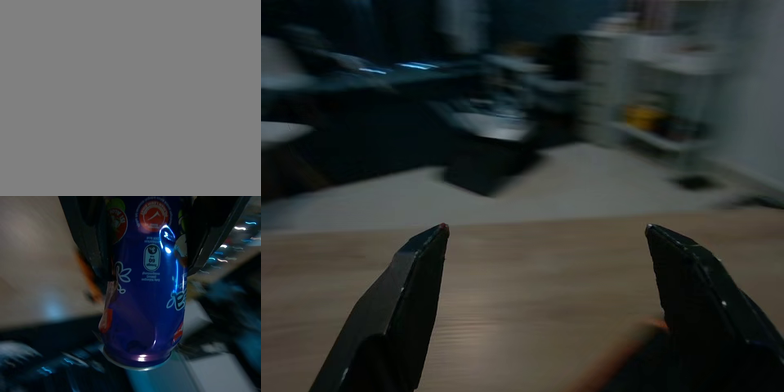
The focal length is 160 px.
**Let me know the depth of the purple can seen at (143, 298). Use a full sentence.**
The purple can seen at (143, 298) has a depth from the camera of 7.6 centimetres.

**Taking 3 centimetres as the threshold, is the spot at pixel (233, 209) beyond it from the camera?**
Yes

**Estimate the true distance between the spot at pixel (120, 344) and the spot at pixel (164, 219). Use a full sentence.**
The distance from the spot at pixel (120, 344) to the spot at pixel (164, 219) is 6.3 centimetres.

**How far back from the lens is the spot at pixel (143, 310)? Use a full sentence.**
In this image, the depth of the spot at pixel (143, 310) is roughly 7.7 centimetres.

**Please compute the straight-line distance between the spot at pixel (103, 276) and the purple can seen at (143, 298). Use a full sentence.**
distance from the spot at pixel (103, 276) to the purple can seen at (143, 298) is roughly 2.6 centimetres

**Need depth of the spot at pixel (120, 344) from the camera. Use a full sentence.**
Looking through the camera, the spot at pixel (120, 344) is about 8.3 centimetres away.

**What is the Euclidean distance between the spot at pixel (233, 209) and the spot at pixel (143, 310)? Use a full sentence.**
The actual distance between the spot at pixel (233, 209) and the spot at pixel (143, 310) is close to 5.4 centimetres.

